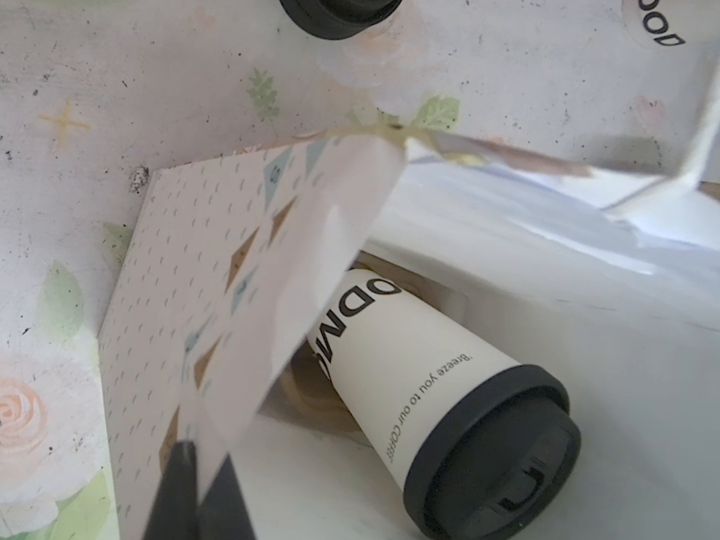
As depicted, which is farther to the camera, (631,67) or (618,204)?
(631,67)

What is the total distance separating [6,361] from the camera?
10.80 inches

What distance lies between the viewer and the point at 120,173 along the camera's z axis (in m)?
0.299

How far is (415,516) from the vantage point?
9.25 inches

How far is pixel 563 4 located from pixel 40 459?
524 mm

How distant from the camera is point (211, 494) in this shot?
0.081 meters

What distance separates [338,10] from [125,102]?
0.509 feet

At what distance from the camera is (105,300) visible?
0.302 meters

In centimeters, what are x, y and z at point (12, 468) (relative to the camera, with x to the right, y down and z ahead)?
(-20.8, 11.6, 28.3)

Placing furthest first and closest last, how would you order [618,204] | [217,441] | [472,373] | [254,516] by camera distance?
[472,373] > [254,516] > [618,204] > [217,441]

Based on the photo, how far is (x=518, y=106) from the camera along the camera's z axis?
18.17 inches

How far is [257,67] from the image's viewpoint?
0.342 m

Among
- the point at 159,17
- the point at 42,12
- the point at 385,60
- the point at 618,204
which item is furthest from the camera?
the point at 385,60

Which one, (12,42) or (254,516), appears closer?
(254,516)

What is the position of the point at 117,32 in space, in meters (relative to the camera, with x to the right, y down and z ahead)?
(-0.155, -0.145, 0.290)

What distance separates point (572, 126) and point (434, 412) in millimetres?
339

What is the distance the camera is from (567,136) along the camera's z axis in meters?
0.489

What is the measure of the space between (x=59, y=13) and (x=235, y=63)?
12.3cm

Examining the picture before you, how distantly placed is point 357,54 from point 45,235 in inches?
10.08

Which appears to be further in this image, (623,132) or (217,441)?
(623,132)

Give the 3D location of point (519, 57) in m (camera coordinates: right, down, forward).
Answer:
(0.126, -0.167, 0.460)

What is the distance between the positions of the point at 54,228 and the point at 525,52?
397 mm

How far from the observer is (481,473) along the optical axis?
0.754ft
